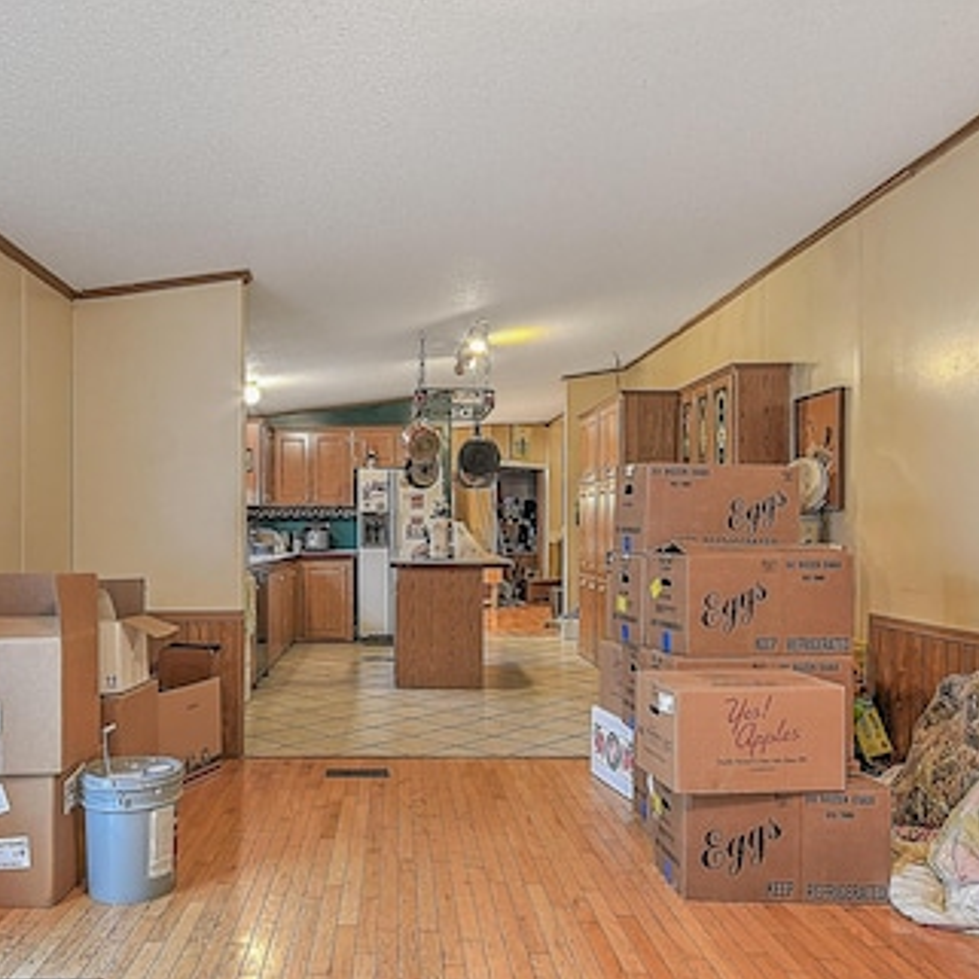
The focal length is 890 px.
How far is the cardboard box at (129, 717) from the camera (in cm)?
350.4
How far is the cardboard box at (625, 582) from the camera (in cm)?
407.2
